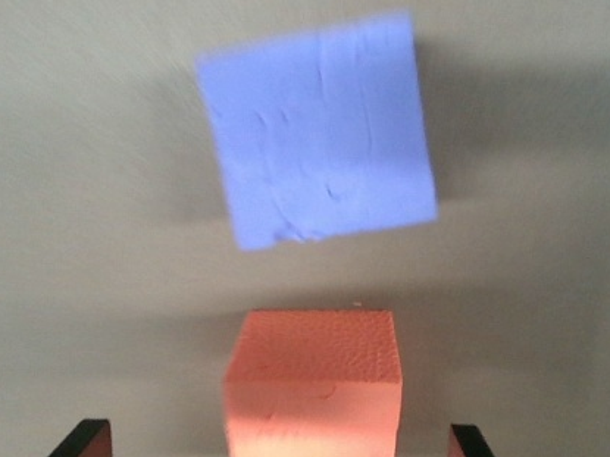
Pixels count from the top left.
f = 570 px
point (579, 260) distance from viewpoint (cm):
22.3
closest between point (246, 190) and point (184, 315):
point (246, 190)
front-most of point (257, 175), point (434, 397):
point (257, 175)
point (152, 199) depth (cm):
23.0
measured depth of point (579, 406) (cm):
23.9
